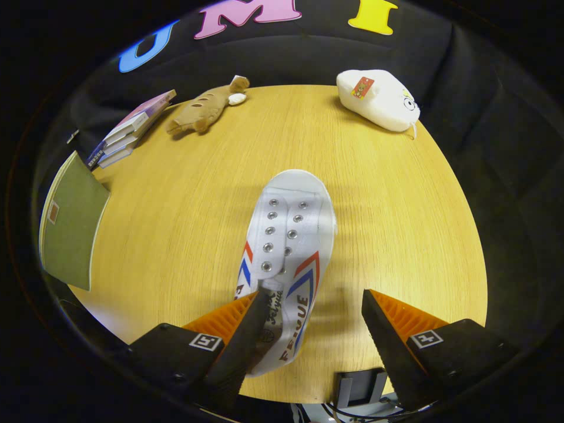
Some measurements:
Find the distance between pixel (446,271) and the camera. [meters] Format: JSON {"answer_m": 0.165}
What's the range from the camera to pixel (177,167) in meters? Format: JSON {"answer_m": 0.318}
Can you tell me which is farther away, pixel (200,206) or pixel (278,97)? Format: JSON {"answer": "pixel (278,97)"}
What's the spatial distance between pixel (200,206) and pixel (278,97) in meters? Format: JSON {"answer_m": 0.395}
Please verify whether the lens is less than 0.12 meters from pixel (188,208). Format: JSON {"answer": false}
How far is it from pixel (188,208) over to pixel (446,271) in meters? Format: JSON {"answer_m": 0.364}
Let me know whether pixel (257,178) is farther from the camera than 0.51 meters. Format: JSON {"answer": false}
